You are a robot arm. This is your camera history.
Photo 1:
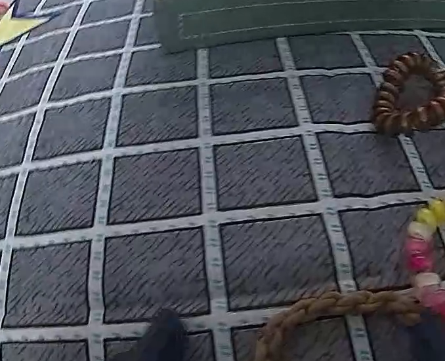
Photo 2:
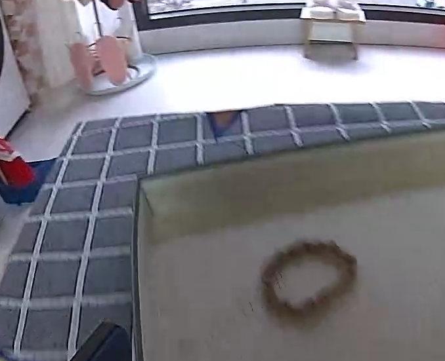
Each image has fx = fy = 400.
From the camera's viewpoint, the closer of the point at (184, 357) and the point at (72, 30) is the point at (184, 357).
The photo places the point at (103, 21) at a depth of 1690 mm.
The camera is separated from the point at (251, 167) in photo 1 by 162 mm.
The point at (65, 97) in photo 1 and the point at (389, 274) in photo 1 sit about 178 mm from each other.
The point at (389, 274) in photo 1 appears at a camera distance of 128 mm.
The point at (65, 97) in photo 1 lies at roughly 202 mm from the camera.
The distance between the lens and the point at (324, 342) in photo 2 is 197 mm.
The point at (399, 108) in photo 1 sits 172 mm from the camera.
